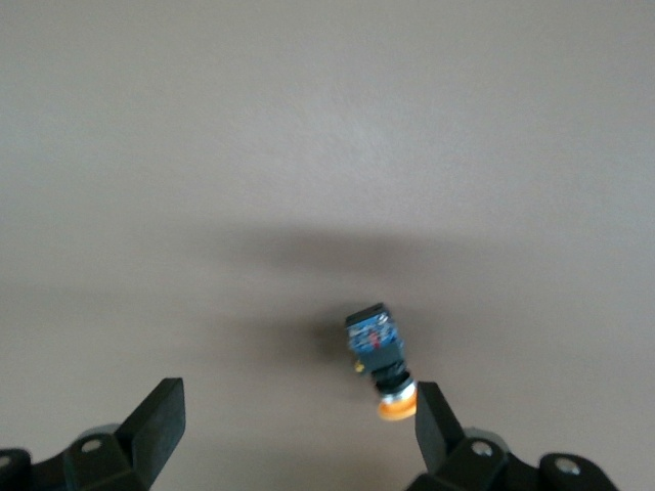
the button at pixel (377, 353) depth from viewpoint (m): 0.289
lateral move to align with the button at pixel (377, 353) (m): right: 0.046
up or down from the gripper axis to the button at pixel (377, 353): down
